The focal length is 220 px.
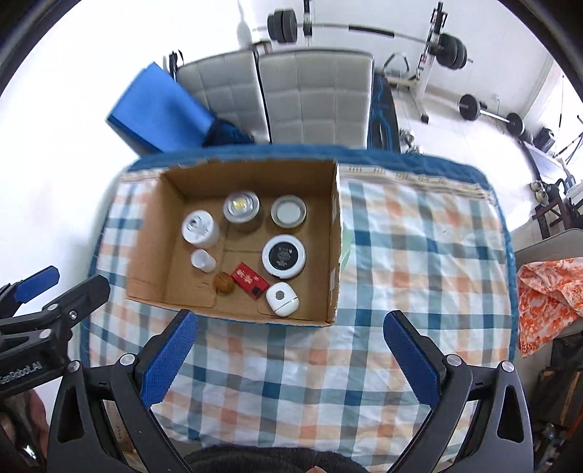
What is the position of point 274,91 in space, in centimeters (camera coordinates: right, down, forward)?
(-5.3, -54.7, 64.8)

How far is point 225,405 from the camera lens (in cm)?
32.4

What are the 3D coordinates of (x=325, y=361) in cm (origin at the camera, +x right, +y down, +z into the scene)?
(6.1, 19.1, 33.9)

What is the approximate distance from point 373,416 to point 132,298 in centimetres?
46.0

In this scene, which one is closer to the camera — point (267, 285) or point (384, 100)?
point (267, 285)

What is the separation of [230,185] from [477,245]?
54.0 cm

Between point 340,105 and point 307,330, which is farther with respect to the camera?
point 340,105

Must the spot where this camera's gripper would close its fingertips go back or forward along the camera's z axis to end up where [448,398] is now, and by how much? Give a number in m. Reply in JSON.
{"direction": "back", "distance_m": 0.082}

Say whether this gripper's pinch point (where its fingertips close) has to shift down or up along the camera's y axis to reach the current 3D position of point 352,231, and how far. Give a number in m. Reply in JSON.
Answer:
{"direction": "up", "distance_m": 0.066}

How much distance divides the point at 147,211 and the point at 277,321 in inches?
11.94

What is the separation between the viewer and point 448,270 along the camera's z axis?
35.9 cm

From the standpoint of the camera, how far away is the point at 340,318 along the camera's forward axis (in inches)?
14.19

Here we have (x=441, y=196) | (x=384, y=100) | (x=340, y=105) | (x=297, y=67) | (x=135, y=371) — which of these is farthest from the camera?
(x=384, y=100)

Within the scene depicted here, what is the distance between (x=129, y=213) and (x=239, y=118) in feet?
2.14

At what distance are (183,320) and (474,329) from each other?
0.48 m

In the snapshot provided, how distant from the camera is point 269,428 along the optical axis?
29.9cm

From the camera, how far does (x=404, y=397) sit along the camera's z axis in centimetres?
29.4

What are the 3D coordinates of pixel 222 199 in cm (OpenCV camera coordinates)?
(-14.3, -10.3, 46.0)

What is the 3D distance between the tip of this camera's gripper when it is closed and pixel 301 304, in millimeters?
250

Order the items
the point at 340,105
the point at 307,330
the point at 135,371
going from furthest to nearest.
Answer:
the point at 340,105 → the point at 307,330 → the point at 135,371

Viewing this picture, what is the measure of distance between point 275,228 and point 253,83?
2.200ft

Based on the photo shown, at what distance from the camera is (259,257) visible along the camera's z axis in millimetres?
413

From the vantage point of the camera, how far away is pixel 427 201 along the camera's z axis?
0.40m

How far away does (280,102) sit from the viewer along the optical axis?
27.15 inches

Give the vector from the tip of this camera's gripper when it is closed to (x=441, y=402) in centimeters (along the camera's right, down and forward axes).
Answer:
(4.8, 1.4, -8.2)

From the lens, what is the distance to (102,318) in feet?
1.32

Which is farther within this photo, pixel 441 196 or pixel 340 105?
pixel 340 105
